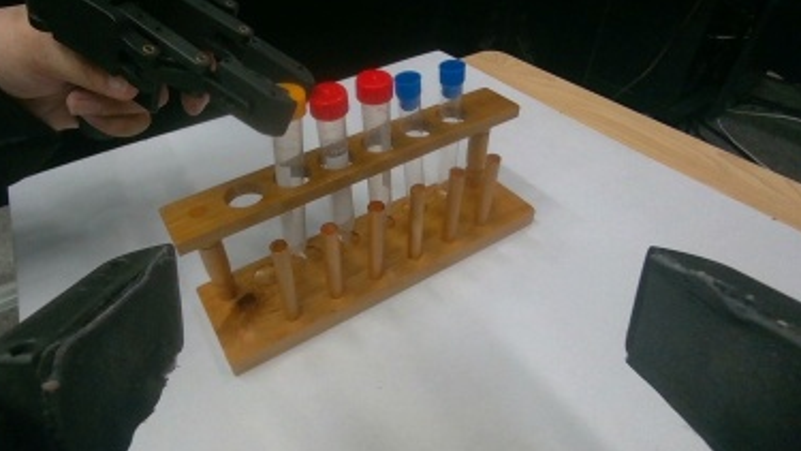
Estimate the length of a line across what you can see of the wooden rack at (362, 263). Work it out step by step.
True size ≈ 21.0 cm
Opposite edges: (200, 290), (494, 154)
Apparent size = √((494 - 200)² + (290 - 154)²) = 324 px
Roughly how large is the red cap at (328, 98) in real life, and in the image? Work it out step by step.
True size ≈ 2.0 cm
Opposite edges: (328, 82), (328, 120)
Apparent size = 120 - 82 = 38 px
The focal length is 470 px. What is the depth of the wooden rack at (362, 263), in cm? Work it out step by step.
Depth = focal length × true size / apparent size = 470 × 21.0 / 324 = 30.5 cm
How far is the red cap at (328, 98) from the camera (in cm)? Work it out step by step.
Depth = focal length × true size / apparent size = 470 × 2.0 / 38 = 24.7 cm
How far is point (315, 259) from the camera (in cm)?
31.7
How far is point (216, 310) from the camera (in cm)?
28.9
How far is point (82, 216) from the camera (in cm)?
39.1
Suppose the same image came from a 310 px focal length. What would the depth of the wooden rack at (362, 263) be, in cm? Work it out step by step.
Depth = focal length × true size / apparent size = 310 × 21.0 / 324 = 20.1 cm
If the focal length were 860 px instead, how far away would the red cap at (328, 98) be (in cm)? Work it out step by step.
Depth = focal length × true size / apparent size = 860 × 2.0 / 38 = 45.3 cm
